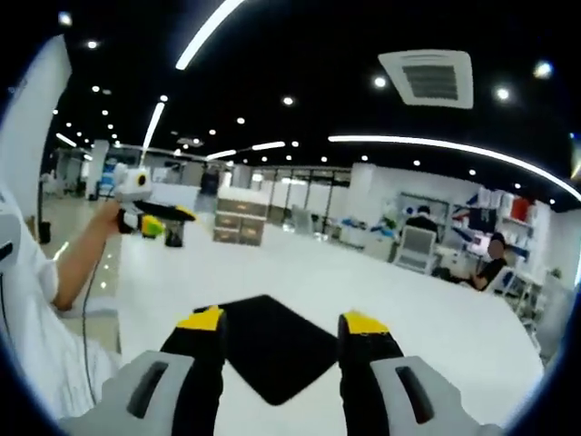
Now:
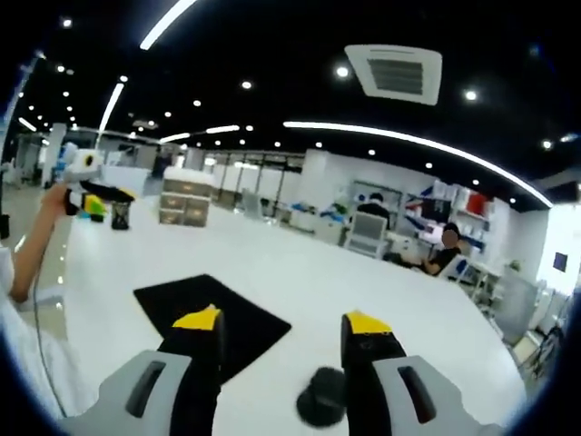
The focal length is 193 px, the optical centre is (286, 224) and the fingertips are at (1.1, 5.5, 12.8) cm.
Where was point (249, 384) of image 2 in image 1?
[307, 403]
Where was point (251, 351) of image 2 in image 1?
[311, 371]
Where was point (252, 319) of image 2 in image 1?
[314, 340]
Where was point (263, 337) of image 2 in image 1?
[323, 358]
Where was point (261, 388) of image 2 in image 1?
[319, 406]
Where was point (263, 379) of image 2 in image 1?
[321, 398]
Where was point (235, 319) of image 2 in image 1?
[297, 339]
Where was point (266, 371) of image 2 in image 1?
[324, 390]
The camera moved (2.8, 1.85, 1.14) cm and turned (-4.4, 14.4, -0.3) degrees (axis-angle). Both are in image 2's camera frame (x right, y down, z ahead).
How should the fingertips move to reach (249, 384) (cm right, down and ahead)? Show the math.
Same point in image 1: (307, 403)
Lens distortion: too large to triangulate
Depth ≈ 17.7 cm
Right of the camera ≈ -4.6 cm
Down from the camera ≈ 20.1 cm
From the fingertips = (right, down, depth) - fingertips = (-4.6, 20.1, 17.7) - (1.1, 5.5, 12.8) = (-5.7, 14.6, 4.9) cm
Between the fingers? no
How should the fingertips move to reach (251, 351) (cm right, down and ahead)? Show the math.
Same point in image 1: (311, 371)
Lens distortion: too large to triangulate
Depth ≈ 24.1 cm
Right of the camera ≈ -5.2 cm
Down from the camera ≈ 19.0 cm
From the fingertips = (right, down, depth) - fingertips = (-5.2, 19.0, 24.1) - (1.1, 5.5, 12.8) = (-6.3, 13.5, 11.3) cm
Between the fingers? no
